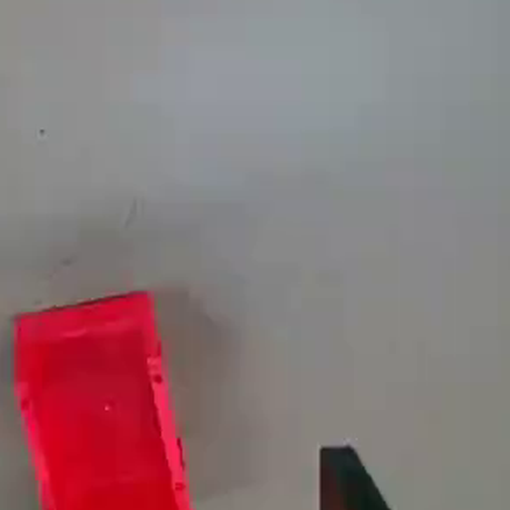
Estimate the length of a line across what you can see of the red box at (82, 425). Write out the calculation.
Physical size ≈ 11.0 cm
Edge pixels: (29, 436), (171, 407)
Size in pixels = √((171 - 29)² + (436 - 407)²) = 145 px
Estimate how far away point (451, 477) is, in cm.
59.3
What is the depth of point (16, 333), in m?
0.581
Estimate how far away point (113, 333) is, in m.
0.572
